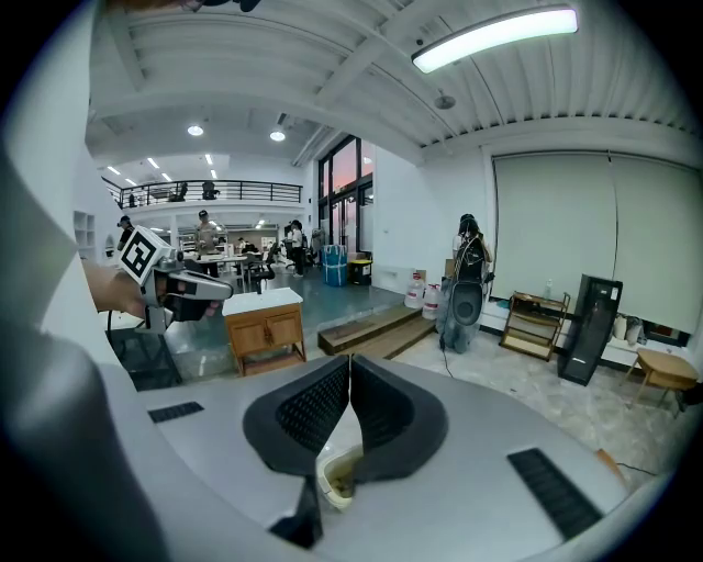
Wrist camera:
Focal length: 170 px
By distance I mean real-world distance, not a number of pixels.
What distance is there between the spot at pixel (x=397, y=130) and the spot at pixel (x=425, y=269)? 2.26m.
Work out how far the spot at pixel (x=241, y=191) is from the camera's viewpoint. 5.58m.
Give me the depth of the spot at pixel (x=365, y=300). 2.74m.
